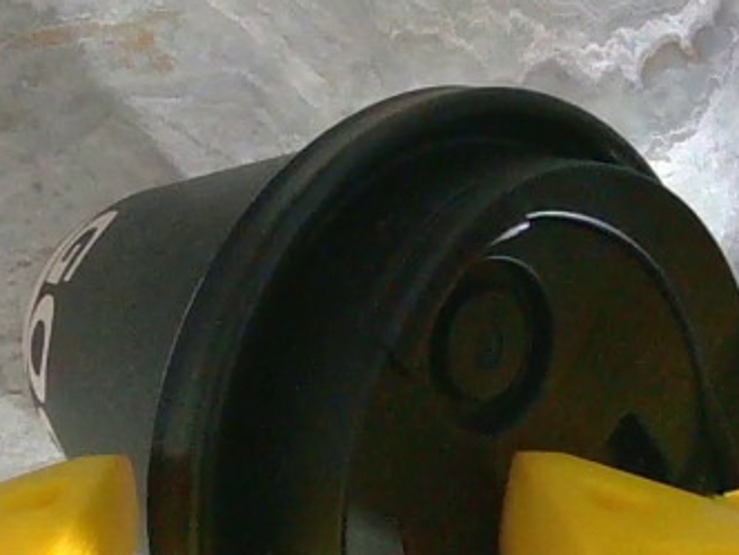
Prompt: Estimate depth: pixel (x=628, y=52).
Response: ~296 mm

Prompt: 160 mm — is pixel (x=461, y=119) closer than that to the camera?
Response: Yes

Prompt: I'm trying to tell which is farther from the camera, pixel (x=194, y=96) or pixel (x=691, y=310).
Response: Pixel (x=194, y=96)

